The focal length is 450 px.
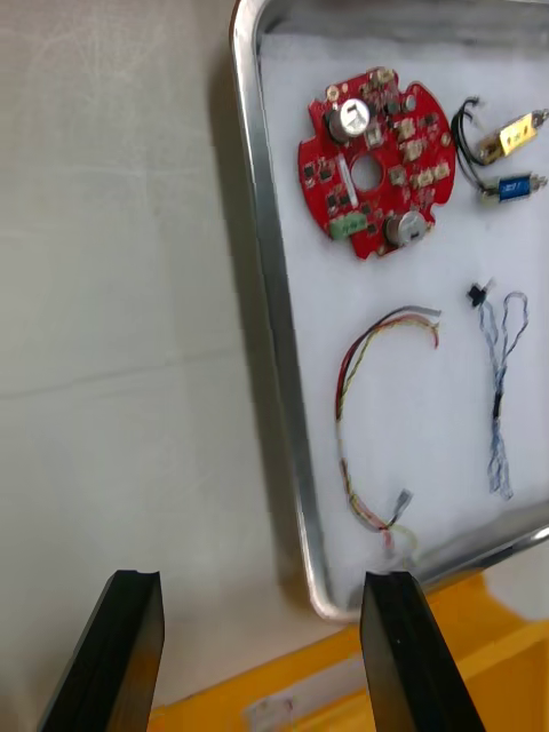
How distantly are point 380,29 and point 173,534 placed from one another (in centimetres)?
29.5

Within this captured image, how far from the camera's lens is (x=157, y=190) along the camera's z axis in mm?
215

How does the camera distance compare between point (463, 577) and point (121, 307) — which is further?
point (463, 577)

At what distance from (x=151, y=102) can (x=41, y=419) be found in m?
0.157

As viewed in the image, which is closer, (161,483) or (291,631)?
(161,483)

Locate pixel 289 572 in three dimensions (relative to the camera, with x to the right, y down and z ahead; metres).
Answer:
(0.016, 0.129, 0.281)

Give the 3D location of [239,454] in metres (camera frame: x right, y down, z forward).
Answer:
(-0.014, 0.050, 0.256)

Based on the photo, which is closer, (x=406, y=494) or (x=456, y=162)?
(x=456, y=162)

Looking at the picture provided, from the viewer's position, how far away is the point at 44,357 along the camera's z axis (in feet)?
0.685

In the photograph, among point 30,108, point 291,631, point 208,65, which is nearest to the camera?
point 30,108

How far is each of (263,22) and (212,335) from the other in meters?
0.154

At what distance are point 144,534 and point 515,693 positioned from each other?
28.3 cm

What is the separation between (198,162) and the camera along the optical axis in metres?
0.220

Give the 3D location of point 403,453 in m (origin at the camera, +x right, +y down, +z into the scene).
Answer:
(0.089, 0.056, 0.289)

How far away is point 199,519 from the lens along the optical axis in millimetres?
251

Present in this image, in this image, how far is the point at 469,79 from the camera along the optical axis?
265 mm

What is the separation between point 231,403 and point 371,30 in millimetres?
213

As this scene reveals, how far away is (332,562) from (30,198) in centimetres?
26.0

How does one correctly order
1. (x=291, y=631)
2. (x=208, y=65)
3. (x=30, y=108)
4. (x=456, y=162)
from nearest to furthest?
(x=30, y=108) → (x=208, y=65) → (x=456, y=162) → (x=291, y=631)

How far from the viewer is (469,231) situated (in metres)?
0.279

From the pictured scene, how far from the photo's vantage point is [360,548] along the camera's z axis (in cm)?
28.9

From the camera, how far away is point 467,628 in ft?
0.934

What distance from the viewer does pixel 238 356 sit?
0.245m
